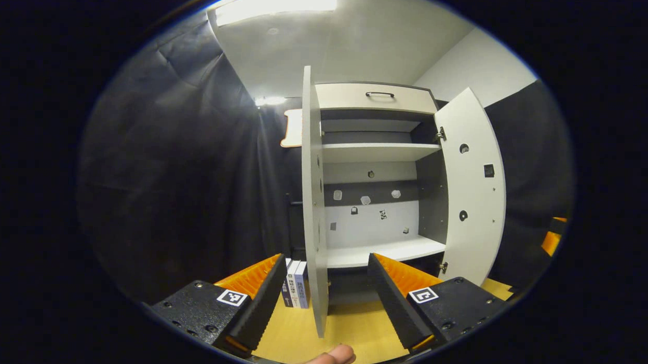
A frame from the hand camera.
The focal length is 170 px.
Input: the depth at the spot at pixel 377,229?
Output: That's 75.6 cm.
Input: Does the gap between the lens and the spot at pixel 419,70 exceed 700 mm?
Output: Yes
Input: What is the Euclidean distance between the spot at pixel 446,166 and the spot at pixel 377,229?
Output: Roughly 47.0 cm in a straight line.
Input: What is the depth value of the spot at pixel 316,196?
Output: 31.5 cm from the camera.
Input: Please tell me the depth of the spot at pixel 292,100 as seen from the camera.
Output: Looks like 98.5 cm.
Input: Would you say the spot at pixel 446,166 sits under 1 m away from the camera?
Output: Yes
